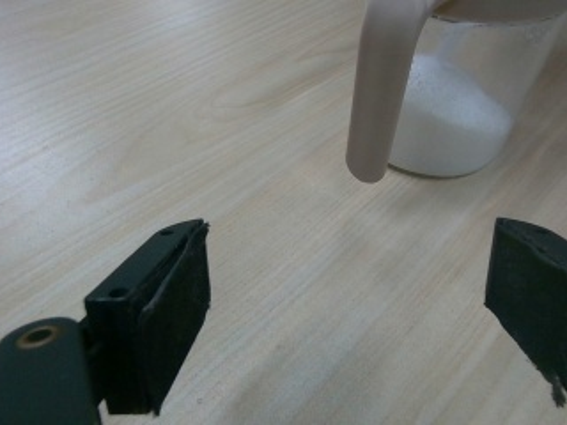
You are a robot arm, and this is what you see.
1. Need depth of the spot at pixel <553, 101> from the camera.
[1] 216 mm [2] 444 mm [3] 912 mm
1
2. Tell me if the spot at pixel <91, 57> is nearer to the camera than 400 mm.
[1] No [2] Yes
2
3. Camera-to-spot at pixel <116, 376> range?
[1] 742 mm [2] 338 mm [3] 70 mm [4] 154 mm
3
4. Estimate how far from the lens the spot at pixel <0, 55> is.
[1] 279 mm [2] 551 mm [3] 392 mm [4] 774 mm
1
